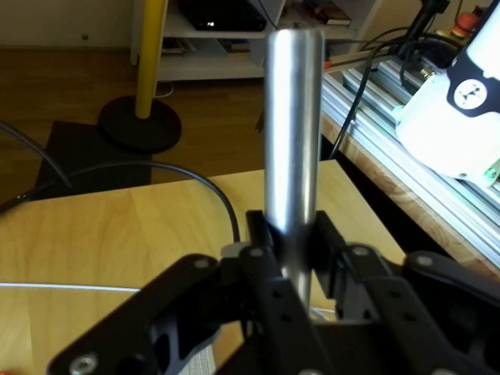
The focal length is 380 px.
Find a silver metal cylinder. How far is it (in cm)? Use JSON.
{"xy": [294, 52], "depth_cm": 12.6}
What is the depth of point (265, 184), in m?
0.15
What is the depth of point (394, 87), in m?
0.69
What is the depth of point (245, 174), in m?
0.51
